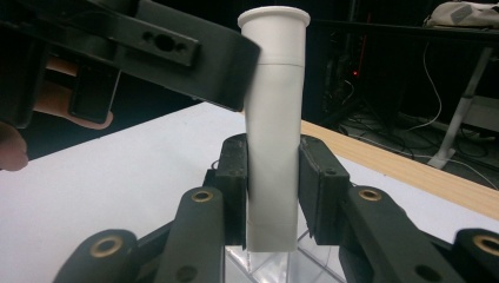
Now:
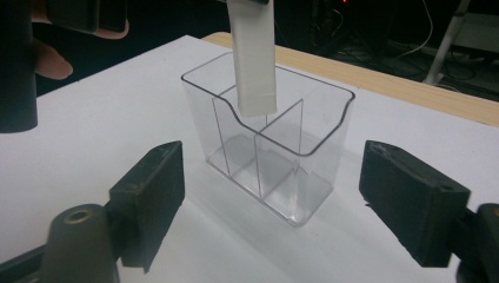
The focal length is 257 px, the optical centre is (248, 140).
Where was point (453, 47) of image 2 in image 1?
[463, 125]
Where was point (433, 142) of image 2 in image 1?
hidden
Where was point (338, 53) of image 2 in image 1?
[348, 120]
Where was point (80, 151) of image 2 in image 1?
[87, 220]
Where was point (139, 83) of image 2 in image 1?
[158, 146]
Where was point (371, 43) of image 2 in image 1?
[381, 113]
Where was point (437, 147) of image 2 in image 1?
hidden
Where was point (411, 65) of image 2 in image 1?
[421, 138]
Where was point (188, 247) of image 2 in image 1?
out of view
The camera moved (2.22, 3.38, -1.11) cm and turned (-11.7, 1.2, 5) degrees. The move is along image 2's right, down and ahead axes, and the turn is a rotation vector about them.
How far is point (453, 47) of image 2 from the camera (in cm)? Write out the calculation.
Match in image 1: (463, 125)
Lens distortion: small
With the camera's turn undone = (463, 125) rotated by (11.7, -1.2, -5) degrees = (458, 52)
Shift in x = 458 - 453 = 5 px, too small to triangulate
Depth by eye ≈ 155.0 cm
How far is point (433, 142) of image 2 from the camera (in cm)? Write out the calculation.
Match in image 1: hidden, so can't triangulate
Depth by eye ≈ 27.1 cm
